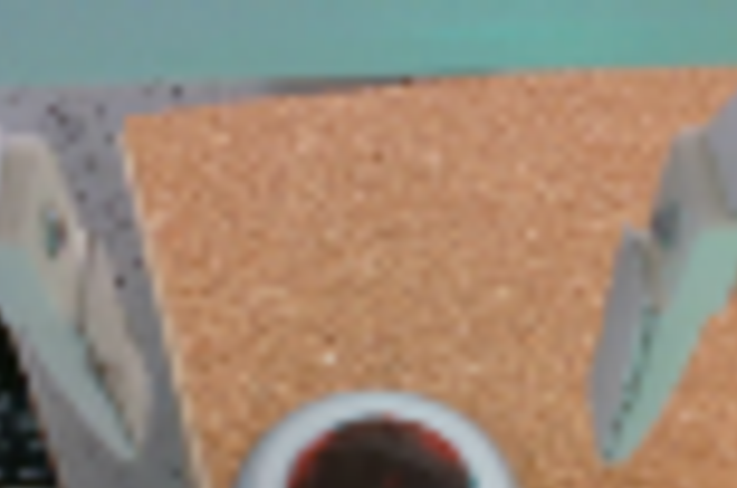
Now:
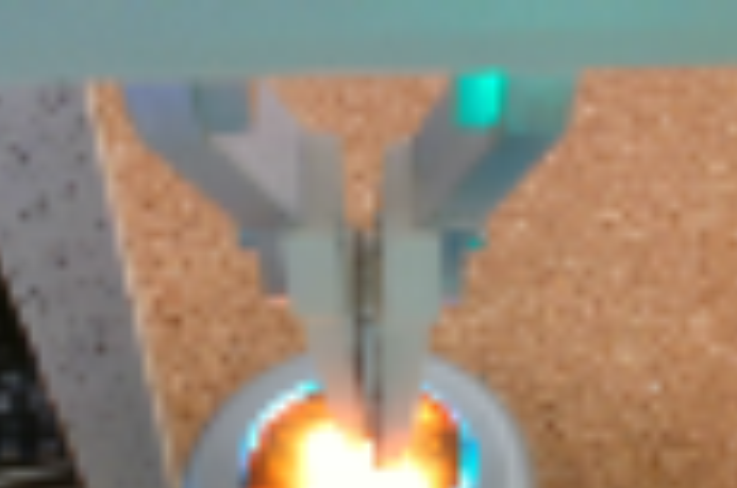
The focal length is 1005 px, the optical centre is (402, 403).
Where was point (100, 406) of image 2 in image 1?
[88, 430]
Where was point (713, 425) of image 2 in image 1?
[665, 468]
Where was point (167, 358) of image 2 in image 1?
[205, 398]
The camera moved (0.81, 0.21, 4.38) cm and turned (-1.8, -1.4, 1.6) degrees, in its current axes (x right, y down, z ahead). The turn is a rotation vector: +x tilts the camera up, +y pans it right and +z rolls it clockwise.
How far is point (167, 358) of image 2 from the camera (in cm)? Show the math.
Same point in image 1: (205, 398)
Lens distortion: small
Corrected for the turn = (205, 398) rotated by (1.8, 1.4, -1.6) degrees = (230, 372)
Parallax in x = 230 - 167 = 63 px
Pixels from centre = 230 - 402 = -172 px
Depth = (focal length * move right - pixels from centre * move ahead) / parallax = (1005 * 0.81 - (-172) * 4.38) / 63 = (814.05 - (-753.36)) / 63 = 1567.41 / 63 = 24.9 cm
